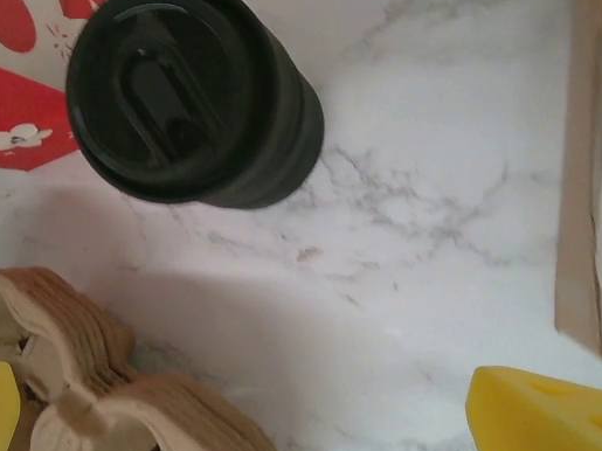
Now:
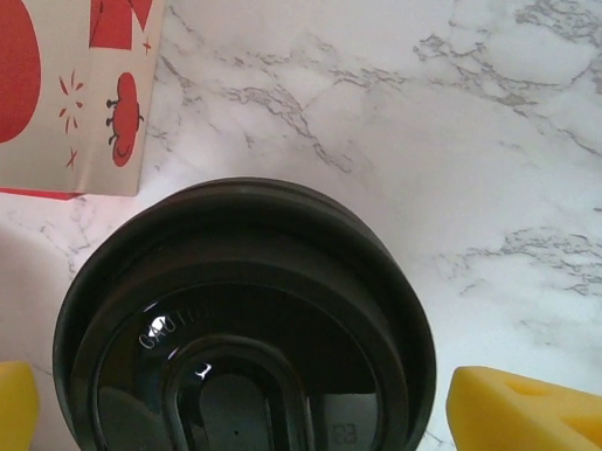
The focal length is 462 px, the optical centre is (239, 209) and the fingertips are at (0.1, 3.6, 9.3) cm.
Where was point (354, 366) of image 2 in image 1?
[197, 25]
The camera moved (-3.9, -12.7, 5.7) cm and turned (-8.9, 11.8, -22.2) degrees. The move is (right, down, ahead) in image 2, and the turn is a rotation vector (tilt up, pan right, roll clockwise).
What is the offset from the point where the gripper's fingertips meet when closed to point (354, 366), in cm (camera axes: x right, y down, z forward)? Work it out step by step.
In image 1: (197, 25)
Lens distortion: small
Without the rotation = (197, 25) rotated by (8.9, -11.8, 22.2) degrees = (190, -91)
Disparity in y = -91 - 366 = -457 px
Pixels from centre = -91 - 209 = -300 px
Depth = (focal length · move down - pixels from centre · move ahead) / disparity = (462 · (-12.7) - (-300) · 5.7) / (-457) = (-5867.4 - (-1710)) / (-457) = -4157.4 / (-457) = 9.1 cm
Right of the camera = (x - centre x) · depth / focal length = (354 - 239) · 9.1 / 462 = 2.3 cm
Down from the camera = (y - centre y) · depth / focal length = (366 - 209) · 9.1 / 462 = 3.1 cm
From the fingertips = (right, down, depth) - fingertips = (2.3, 3.1, 9.1) - (0.1, 3.6, 9.3) = (2.2, -0.5, -0.2) cm
Between the fingers? maybe
